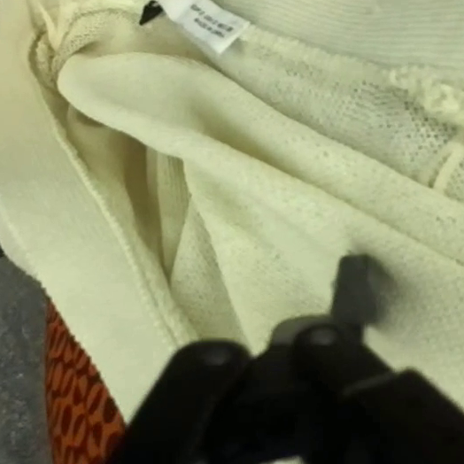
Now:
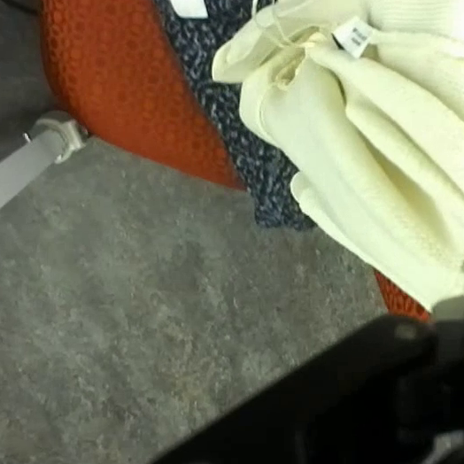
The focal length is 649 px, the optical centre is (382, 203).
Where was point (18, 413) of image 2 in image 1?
out of view
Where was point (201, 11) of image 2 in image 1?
out of view
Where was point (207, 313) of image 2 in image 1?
out of view
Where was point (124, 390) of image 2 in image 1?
out of view
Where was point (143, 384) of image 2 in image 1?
out of view
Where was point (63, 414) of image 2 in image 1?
out of view
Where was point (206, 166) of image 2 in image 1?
out of view
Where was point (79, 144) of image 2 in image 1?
out of view
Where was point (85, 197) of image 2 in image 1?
out of view
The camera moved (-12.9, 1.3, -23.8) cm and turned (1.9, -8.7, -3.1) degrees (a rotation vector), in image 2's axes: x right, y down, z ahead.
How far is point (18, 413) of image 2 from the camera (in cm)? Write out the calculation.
In image 1: out of view, so can't triangulate
Depth by eye ≈ 149.6 cm
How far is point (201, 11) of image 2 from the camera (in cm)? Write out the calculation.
In image 1: out of view, so can't triangulate
Depth by eye ≈ 70.0 cm
